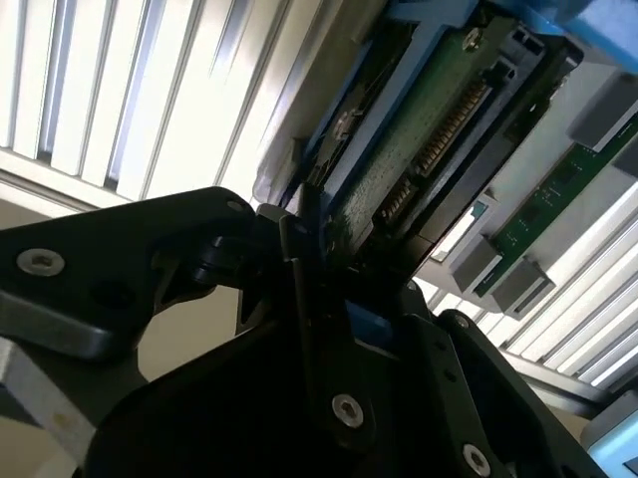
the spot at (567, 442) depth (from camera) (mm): 82
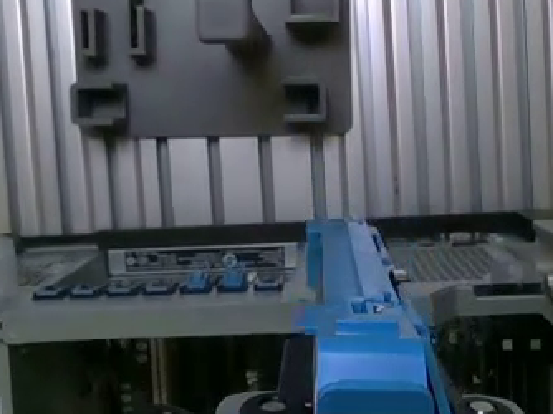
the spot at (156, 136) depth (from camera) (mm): 491
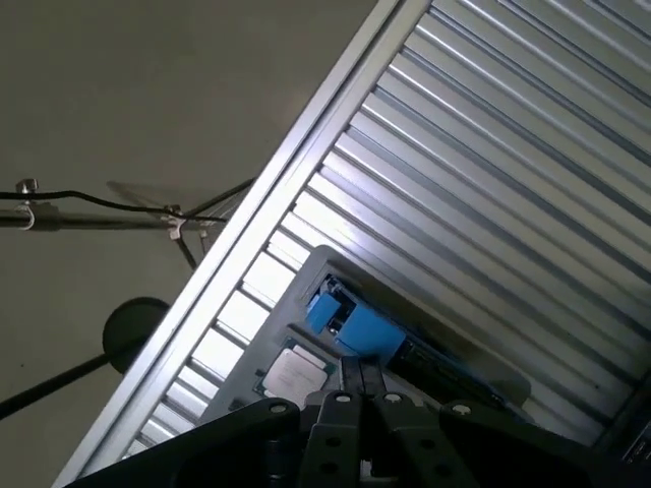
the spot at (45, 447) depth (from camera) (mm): 1189
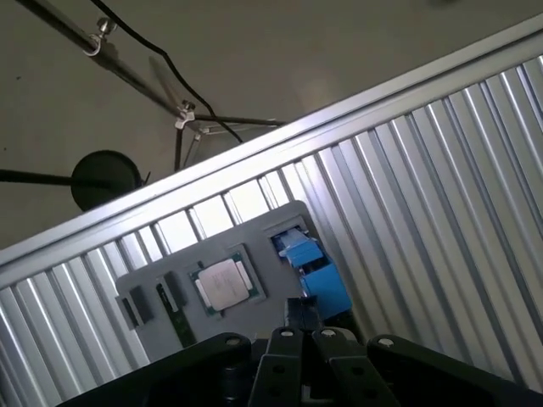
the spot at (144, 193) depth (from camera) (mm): 333
